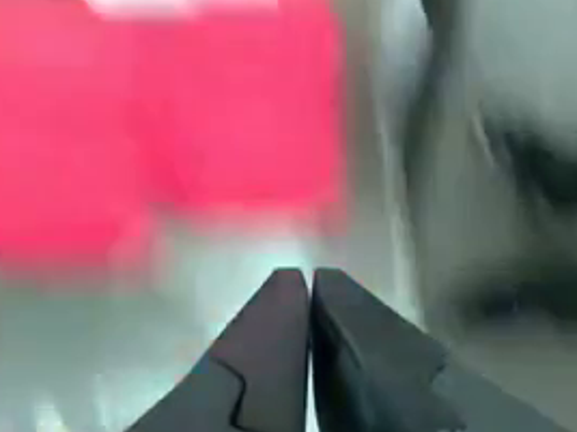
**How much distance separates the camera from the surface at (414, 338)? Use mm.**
~81 millimeters

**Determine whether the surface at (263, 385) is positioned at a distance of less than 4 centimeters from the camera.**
no

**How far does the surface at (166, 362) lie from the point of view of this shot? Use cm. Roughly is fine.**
~24 centimeters

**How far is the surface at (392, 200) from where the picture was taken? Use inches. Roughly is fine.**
~11 inches

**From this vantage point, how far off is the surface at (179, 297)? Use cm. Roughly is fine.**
~24 centimeters

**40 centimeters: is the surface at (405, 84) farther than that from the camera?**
no

